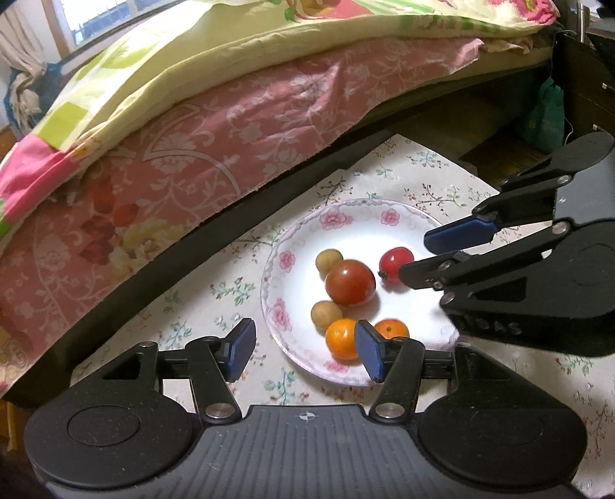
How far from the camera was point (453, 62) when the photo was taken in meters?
0.332

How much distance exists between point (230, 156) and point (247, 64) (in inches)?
4.01

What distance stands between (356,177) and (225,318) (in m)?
0.219

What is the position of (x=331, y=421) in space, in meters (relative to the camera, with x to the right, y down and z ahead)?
(0.006, 0.037, 0.058)

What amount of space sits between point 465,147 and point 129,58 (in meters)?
0.608

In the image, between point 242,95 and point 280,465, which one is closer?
point 280,465

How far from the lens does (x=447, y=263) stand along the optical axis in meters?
0.128

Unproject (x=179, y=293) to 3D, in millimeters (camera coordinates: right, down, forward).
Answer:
(-140, 39, 295)

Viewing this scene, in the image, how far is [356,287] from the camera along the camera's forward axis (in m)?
0.225

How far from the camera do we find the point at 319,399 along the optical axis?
211mm

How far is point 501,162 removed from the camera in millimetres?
734

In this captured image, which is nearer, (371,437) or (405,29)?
(371,437)

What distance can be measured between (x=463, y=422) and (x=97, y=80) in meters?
0.364

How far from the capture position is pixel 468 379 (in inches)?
2.70

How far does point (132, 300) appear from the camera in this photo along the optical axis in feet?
0.912

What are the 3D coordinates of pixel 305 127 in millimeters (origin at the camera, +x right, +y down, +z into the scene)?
(-1, -139, 282)

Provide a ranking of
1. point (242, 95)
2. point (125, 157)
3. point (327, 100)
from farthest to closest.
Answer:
1. point (327, 100)
2. point (242, 95)
3. point (125, 157)

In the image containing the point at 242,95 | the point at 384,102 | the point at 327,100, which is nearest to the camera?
the point at 242,95

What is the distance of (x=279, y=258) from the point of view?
0.266 metres

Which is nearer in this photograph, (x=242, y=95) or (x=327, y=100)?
(x=242, y=95)

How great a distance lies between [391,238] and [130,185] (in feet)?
0.849

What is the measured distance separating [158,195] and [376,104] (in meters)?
0.279

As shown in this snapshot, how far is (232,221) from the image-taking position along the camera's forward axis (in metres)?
0.301
